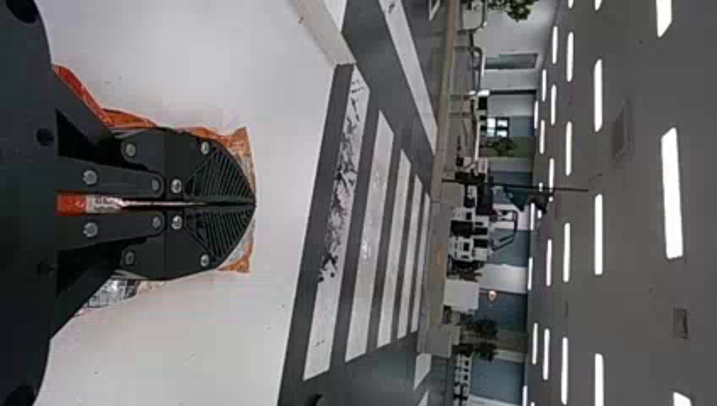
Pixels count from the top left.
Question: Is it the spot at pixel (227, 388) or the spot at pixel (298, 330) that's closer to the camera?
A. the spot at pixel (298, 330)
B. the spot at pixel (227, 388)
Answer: B

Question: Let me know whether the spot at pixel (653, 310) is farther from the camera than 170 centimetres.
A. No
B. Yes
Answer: B

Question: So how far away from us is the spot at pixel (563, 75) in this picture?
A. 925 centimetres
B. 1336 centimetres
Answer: A

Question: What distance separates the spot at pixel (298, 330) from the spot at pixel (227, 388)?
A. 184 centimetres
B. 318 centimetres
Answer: A

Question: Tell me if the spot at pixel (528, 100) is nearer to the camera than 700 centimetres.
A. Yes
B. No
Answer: B

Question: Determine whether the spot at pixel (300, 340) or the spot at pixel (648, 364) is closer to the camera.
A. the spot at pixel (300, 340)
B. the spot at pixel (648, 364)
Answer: A

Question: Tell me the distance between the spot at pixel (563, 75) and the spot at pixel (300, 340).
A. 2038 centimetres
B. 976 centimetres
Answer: B

